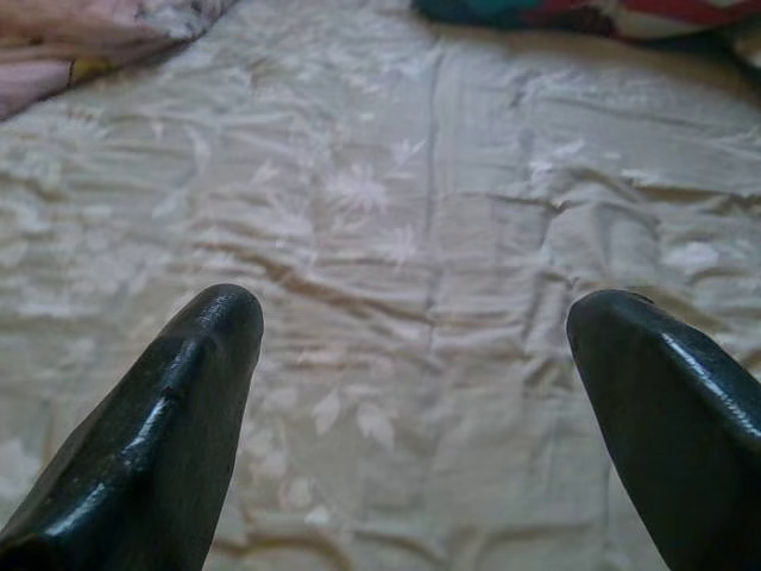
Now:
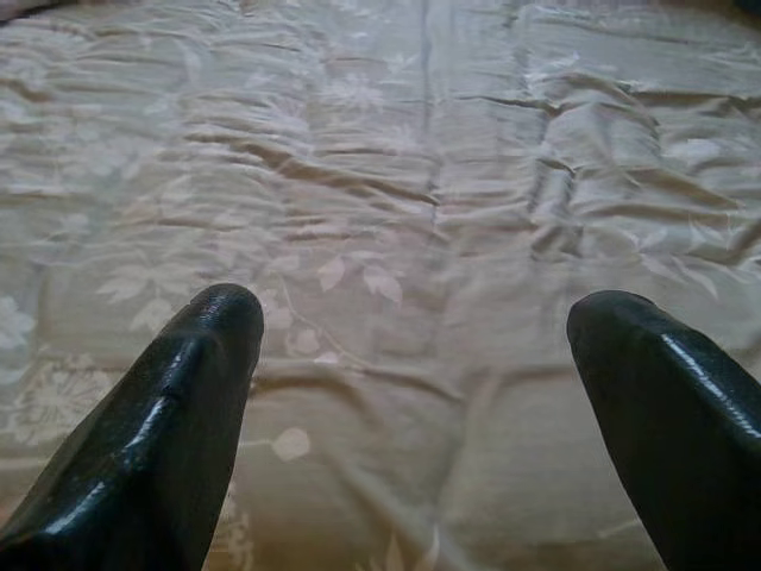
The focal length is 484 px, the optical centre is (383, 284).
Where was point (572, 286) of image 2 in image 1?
[562, 428]
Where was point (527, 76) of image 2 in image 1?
[531, 165]
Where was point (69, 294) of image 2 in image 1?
hidden
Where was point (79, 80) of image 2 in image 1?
[91, 176]
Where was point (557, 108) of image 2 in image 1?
[558, 206]
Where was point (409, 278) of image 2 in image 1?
[402, 419]
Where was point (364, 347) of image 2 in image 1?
[354, 501]
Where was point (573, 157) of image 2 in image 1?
[572, 265]
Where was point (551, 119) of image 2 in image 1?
[552, 218]
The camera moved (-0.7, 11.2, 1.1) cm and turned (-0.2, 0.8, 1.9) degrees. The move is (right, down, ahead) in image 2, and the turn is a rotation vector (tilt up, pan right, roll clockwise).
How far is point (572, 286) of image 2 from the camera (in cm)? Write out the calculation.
In image 1: (562, 428)
Lens distortion: small
Without the rotation = (562, 428) rotated by (0.2, -0.8, -1.9) degrees = (559, 420)
Shift in y = 420 − 286 = 134 px
Pixels from centre = 420 − 284 = 136 px
Depth = (focal length × move down − pixels from centre × move ahead) ÷ shift = (484 × 11.2 − 136 × 1.1) ÷ 134 = (5420.8 − 149.6) ÷ 134 = 5271.2 ÷ 134 = 39.3 cm
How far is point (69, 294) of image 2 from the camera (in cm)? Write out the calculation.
In image 1: hidden, so can't triangulate
Depth ≈ 34.2 cm
